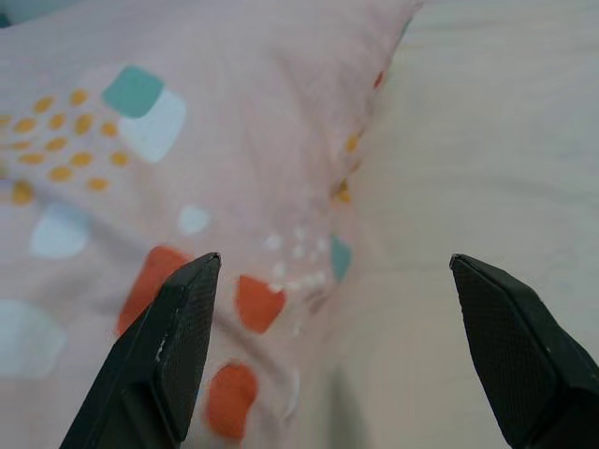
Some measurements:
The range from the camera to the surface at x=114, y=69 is 7 inches.
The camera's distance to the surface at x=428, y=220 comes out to 12 inches.
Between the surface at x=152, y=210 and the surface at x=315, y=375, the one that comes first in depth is the surface at x=152, y=210.
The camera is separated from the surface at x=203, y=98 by 7 inches.
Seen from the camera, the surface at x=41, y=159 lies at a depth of 6 inches.
